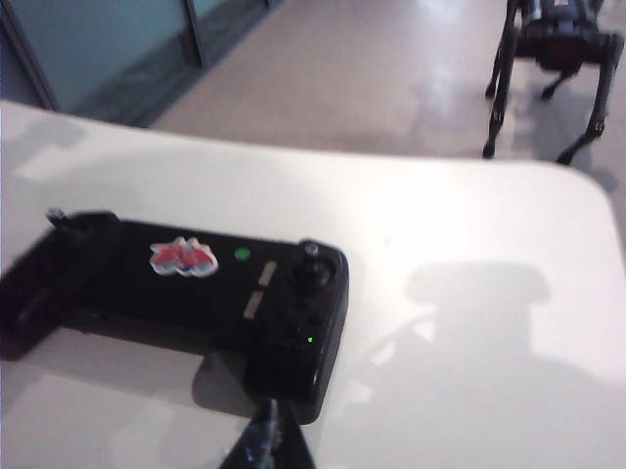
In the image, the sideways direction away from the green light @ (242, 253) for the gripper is right.
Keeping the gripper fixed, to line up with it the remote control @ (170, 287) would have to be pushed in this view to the right.
